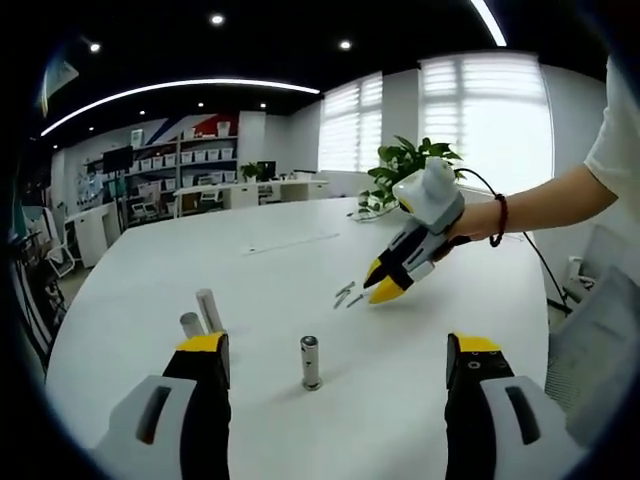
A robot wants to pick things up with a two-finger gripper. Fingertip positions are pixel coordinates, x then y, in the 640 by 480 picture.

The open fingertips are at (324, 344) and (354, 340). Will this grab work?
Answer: No

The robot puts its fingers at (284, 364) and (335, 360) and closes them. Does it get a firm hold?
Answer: Yes

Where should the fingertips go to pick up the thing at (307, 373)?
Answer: [[290, 364], [329, 362]]

